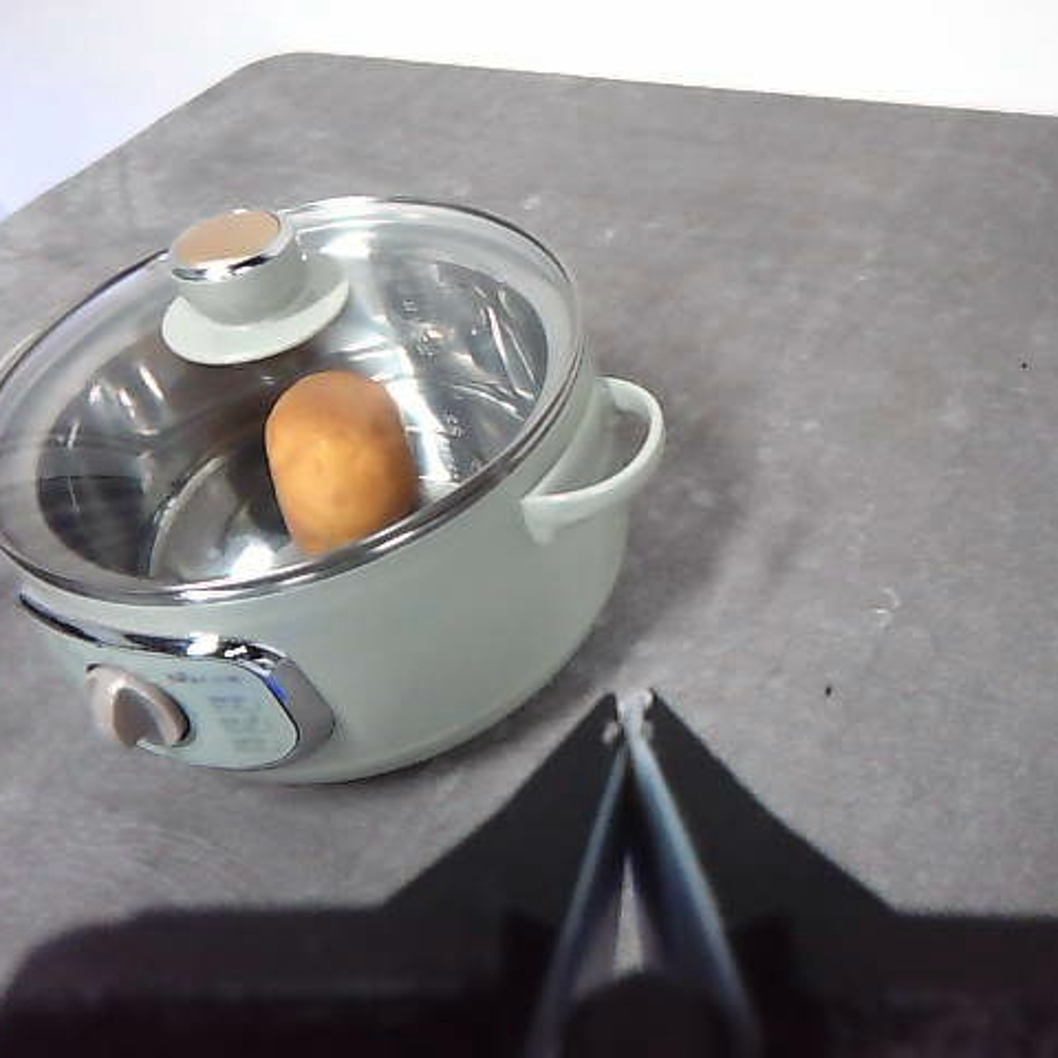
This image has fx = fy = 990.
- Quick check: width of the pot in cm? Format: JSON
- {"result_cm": 22.0}
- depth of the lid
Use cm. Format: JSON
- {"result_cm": 42.6}
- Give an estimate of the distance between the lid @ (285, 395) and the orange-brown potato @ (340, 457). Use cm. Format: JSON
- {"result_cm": 4.4}
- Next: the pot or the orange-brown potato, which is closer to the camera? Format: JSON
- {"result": "pot"}
